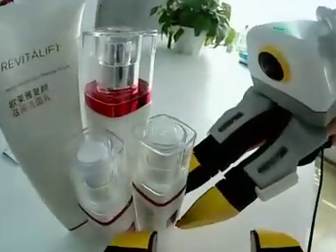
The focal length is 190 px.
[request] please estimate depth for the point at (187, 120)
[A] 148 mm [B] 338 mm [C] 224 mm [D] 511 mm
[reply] B
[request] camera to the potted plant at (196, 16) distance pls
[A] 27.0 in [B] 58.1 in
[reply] A
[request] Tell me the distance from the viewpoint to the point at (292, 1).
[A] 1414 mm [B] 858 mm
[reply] A
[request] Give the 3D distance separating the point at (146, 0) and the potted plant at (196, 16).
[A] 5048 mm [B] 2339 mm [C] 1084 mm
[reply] B
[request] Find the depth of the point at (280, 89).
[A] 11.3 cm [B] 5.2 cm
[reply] A
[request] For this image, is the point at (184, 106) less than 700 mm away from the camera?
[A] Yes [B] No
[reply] A
